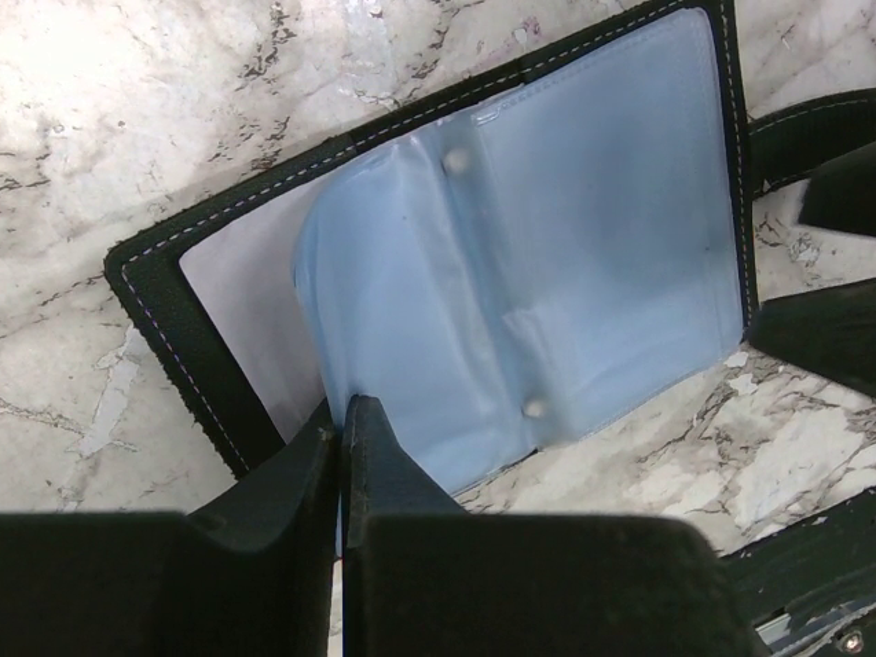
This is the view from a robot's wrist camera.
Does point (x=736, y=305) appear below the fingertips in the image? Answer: no
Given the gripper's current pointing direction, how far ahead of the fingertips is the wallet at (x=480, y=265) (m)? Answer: approximately 0.024 m
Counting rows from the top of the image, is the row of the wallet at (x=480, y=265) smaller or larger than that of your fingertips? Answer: smaller
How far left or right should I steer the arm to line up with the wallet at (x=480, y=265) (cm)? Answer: 3.3 cm right
